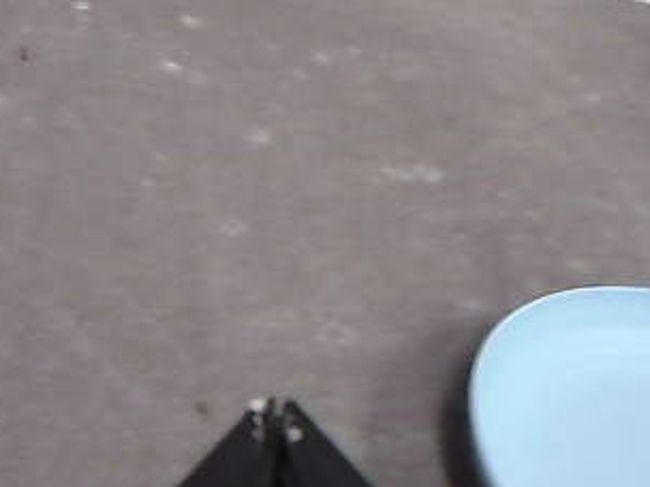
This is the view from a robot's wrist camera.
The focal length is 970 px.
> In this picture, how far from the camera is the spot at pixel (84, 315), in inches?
about 13.2 in
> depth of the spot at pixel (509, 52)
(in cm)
about 68.4 cm
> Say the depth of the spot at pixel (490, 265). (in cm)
about 43.5 cm
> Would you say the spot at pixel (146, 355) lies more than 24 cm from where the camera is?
yes
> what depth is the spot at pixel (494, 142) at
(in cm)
about 55.3 cm
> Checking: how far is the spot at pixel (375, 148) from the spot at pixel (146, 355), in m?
about 0.218 m
